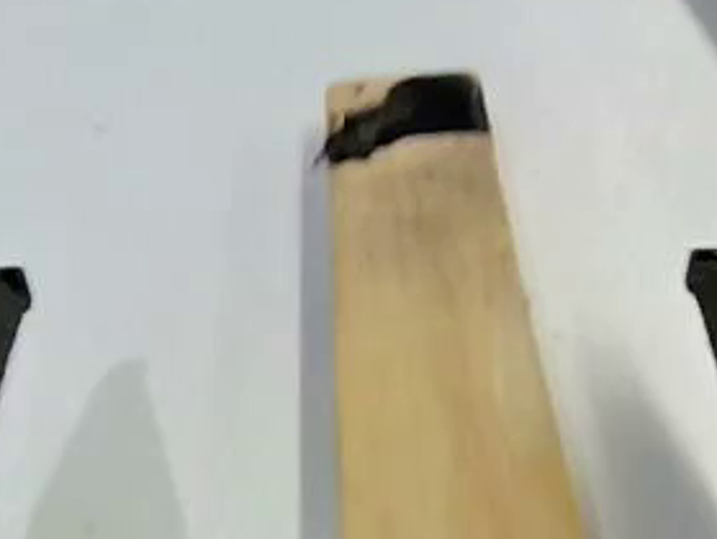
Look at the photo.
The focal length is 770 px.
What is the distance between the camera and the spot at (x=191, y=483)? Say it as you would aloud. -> eleven centimetres
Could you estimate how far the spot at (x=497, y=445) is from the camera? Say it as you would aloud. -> ten centimetres
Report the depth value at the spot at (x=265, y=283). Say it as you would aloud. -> fourteen centimetres
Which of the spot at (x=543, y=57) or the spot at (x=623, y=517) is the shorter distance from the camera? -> the spot at (x=623, y=517)
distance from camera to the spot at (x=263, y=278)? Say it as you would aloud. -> fourteen centimetres
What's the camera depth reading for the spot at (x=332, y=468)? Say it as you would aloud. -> twelve centimetres
